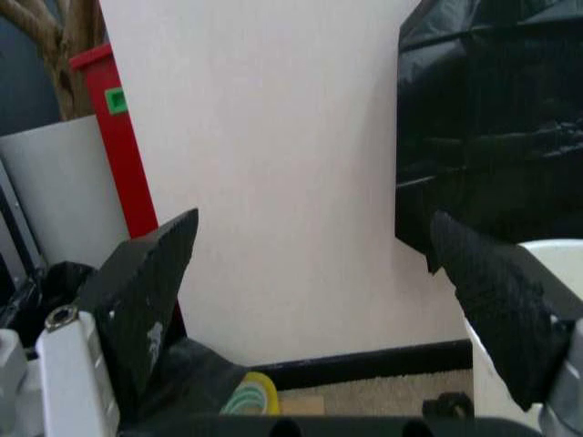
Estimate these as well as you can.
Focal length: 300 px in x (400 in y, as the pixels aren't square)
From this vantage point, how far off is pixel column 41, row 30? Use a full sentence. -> In camera coordinates, pixel column 41, row 30 has a depth of 78.4 cm.
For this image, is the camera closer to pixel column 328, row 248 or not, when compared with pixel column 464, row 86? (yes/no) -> No
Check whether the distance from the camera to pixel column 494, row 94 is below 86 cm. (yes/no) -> Yes
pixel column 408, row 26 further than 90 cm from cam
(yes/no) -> No
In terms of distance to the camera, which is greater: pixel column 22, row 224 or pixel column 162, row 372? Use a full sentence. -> Between pixel column 22, row 224 and pixel column 162, row 372, the greater distance from the camera belongs to pixel column 22, row 224.
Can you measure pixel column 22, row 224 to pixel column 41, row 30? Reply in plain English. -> Straight-line distance, pixel column 22, row 224 to pixel column 41, row 30: 39.1 cm.
